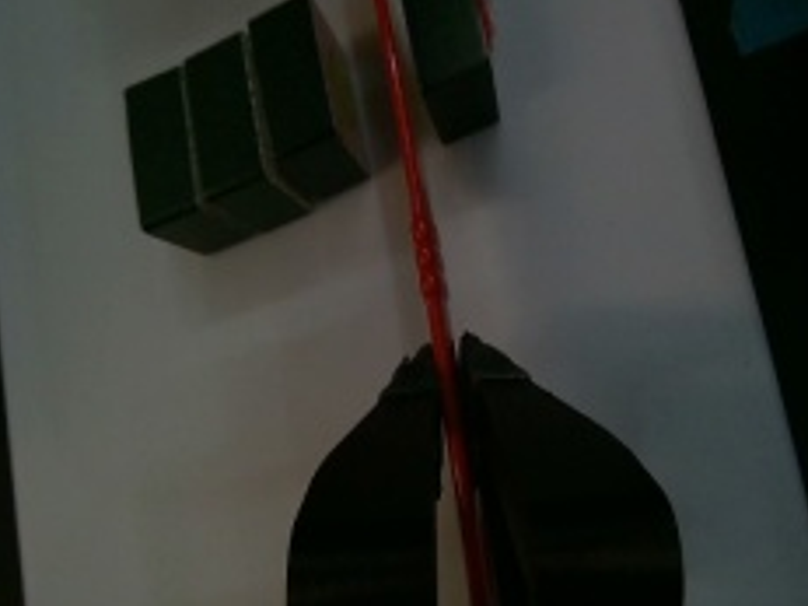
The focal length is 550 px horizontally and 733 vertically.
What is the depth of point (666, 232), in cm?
17.0
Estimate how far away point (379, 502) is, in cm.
7.7
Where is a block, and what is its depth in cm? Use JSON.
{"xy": [445, 33], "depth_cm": 15.0}
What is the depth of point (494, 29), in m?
0.19
